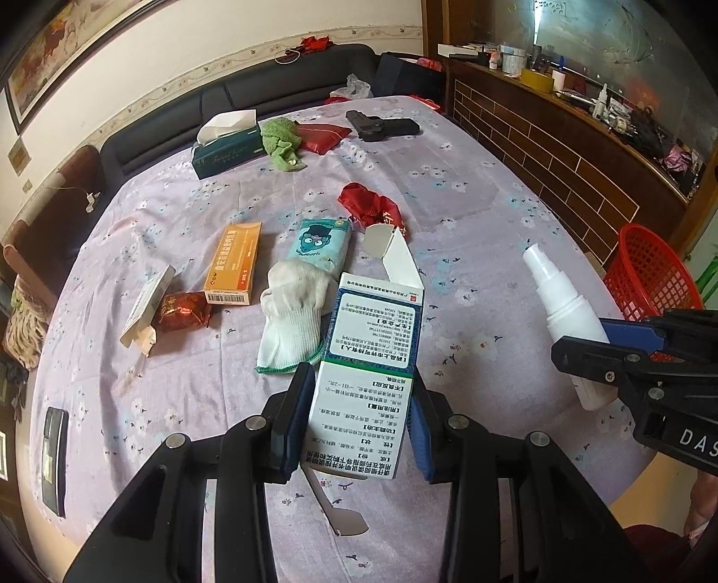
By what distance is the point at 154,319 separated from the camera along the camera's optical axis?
8.65 inches

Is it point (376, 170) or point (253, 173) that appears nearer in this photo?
point (376, 170)

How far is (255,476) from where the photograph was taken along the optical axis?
55mm

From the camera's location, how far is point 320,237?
273 mm

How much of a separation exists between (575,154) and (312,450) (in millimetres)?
814

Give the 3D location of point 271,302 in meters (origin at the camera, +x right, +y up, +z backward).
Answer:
(-0.069, -0.003, -0.213)

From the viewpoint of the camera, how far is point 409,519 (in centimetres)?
14.4

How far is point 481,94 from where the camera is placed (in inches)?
29.28

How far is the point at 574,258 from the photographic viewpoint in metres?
0.249

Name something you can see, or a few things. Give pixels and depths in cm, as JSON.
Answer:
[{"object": "open medicine box", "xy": [373, 359], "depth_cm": 9.2}]

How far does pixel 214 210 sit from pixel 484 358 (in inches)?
15.77

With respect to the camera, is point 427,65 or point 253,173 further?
point 427,65

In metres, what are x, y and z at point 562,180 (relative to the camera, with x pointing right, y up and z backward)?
(0.568, 0.328, -0.556)

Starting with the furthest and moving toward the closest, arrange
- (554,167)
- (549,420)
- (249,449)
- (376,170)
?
1. (554,167)
2. (376,170)
3. (549,420)
4. (249,449)

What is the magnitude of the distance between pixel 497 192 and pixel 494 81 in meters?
0.720

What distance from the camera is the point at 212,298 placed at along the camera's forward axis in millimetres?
239

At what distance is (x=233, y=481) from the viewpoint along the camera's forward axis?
0.051 meters

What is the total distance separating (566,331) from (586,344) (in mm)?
17
